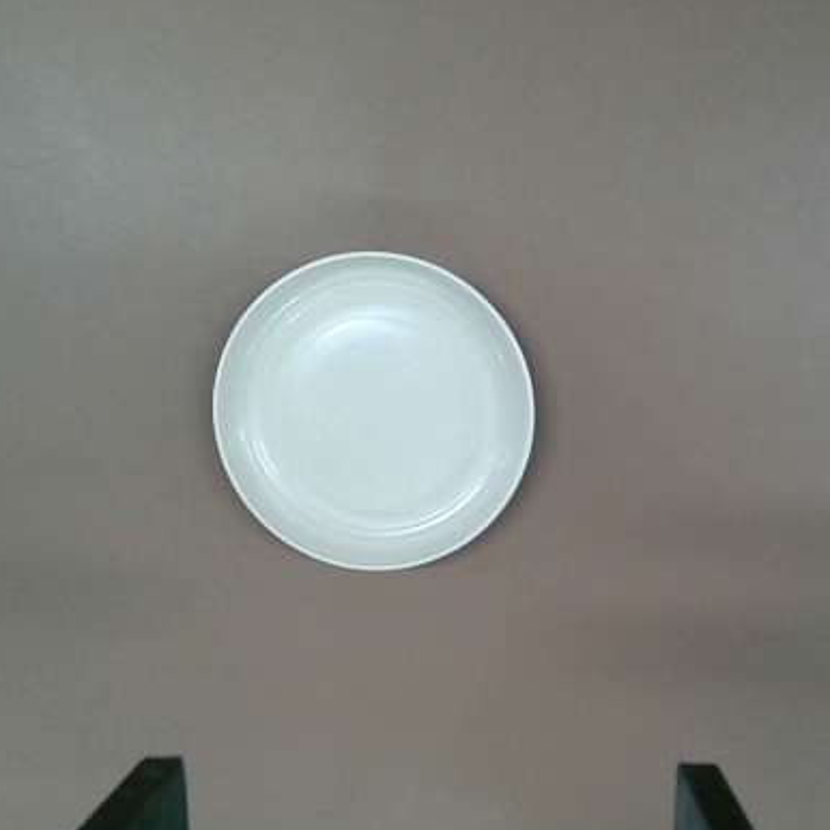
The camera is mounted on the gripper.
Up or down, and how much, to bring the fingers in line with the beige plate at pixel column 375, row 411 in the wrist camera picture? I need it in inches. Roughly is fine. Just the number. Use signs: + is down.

-2

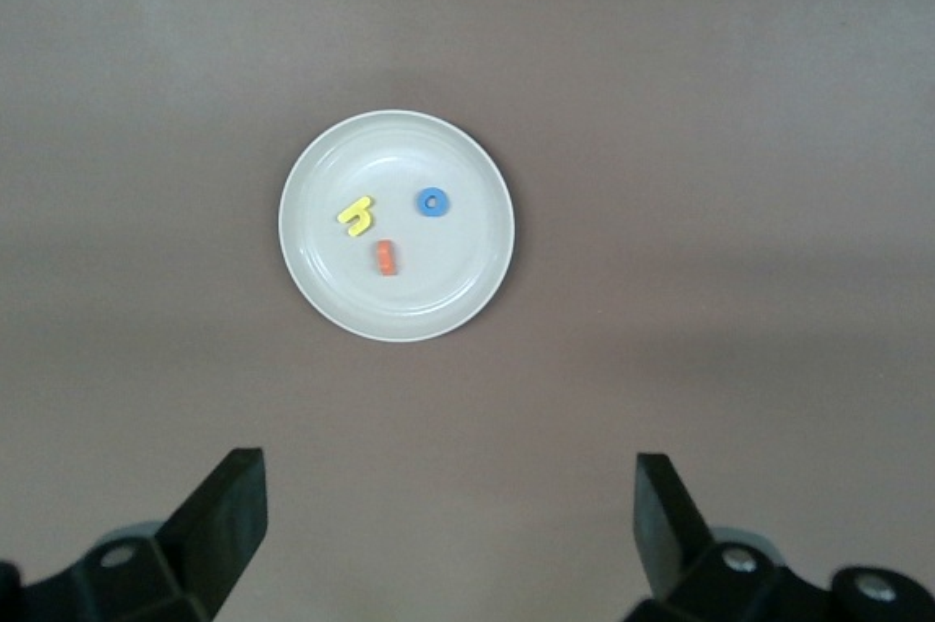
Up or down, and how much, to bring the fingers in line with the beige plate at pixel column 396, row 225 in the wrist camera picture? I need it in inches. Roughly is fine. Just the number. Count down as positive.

-1

